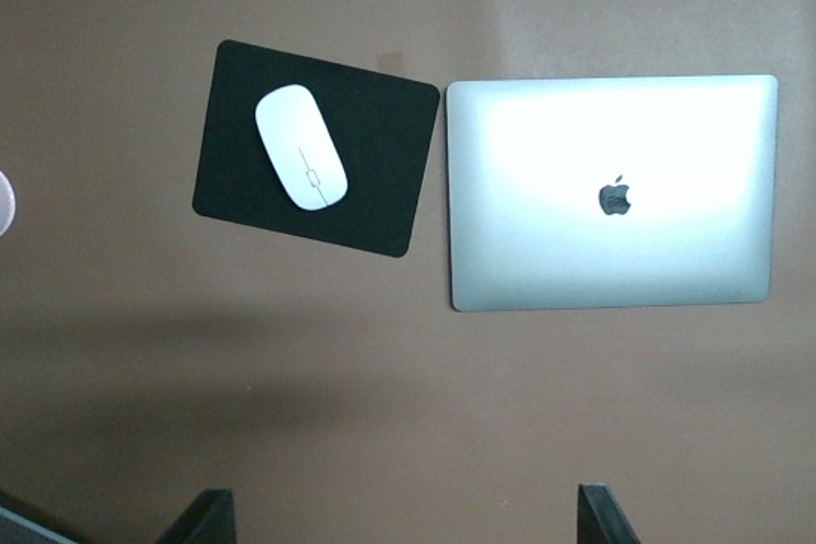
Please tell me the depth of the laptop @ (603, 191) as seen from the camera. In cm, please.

53.5 cm

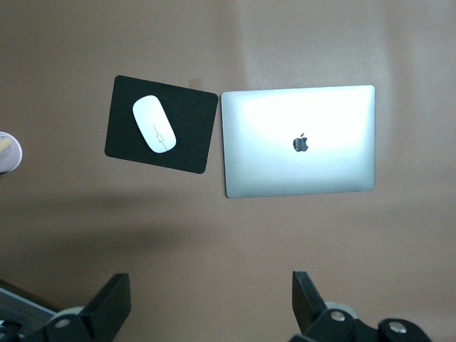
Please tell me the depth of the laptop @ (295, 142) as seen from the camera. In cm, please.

54.6 cm

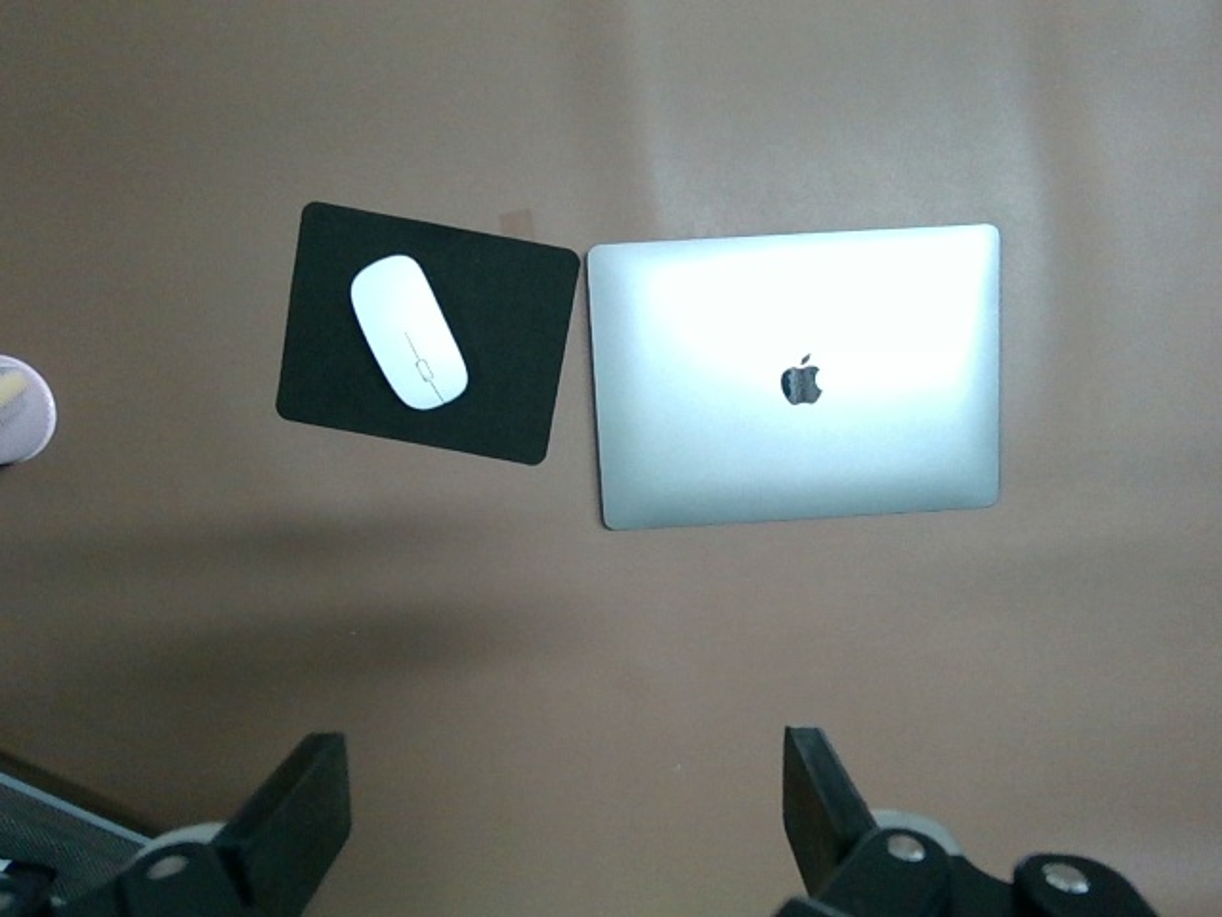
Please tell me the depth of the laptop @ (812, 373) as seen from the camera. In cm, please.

54.6 cm

